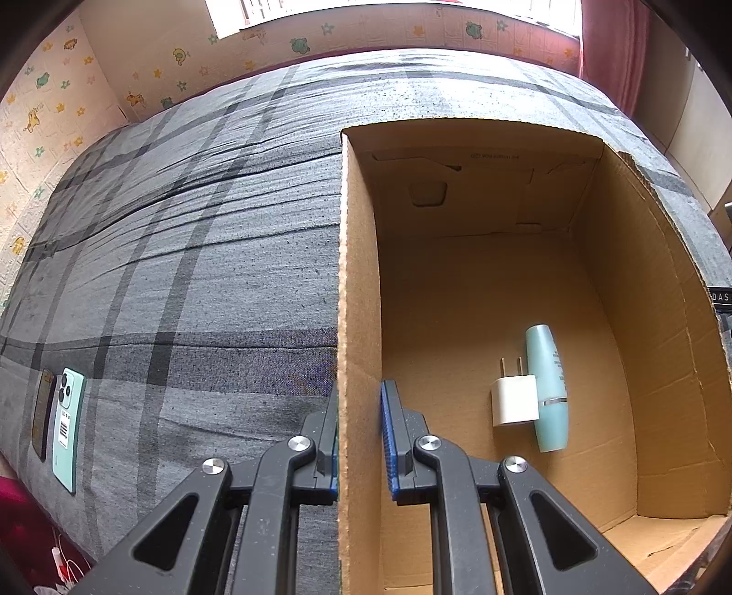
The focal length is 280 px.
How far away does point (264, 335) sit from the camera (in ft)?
0.710

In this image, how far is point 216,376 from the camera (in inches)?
8.05

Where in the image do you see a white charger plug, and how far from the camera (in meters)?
(512, 400), 0.147 meters

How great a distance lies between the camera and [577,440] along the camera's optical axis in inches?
5.71

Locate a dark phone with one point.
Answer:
(43, 415)

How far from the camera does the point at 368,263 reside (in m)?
0.136

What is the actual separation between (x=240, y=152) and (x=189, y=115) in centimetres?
41.3

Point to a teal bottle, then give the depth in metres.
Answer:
(549, 389), 0.144 metres

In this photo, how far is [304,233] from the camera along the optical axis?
0.261 meters

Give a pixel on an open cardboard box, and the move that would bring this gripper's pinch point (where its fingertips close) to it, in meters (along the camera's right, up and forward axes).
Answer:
[359,274], offset (-0.001, 0.052, -0.013)

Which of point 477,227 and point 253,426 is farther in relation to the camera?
point 477,227

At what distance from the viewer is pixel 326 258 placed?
0.798ft

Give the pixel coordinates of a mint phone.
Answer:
(67, 425)

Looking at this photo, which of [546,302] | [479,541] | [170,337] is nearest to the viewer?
[479,541]

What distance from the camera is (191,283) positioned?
25.3cm

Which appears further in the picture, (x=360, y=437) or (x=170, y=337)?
(x=170, y=337)

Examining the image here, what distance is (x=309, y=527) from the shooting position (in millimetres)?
146

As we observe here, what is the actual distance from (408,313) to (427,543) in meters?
0.168

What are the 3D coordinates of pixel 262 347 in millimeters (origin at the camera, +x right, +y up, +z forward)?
(-78, -24, 212)

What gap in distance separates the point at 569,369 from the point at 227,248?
334mm

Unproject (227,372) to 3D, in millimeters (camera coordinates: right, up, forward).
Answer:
(-107, -45, 205)

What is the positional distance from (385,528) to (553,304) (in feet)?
0.690
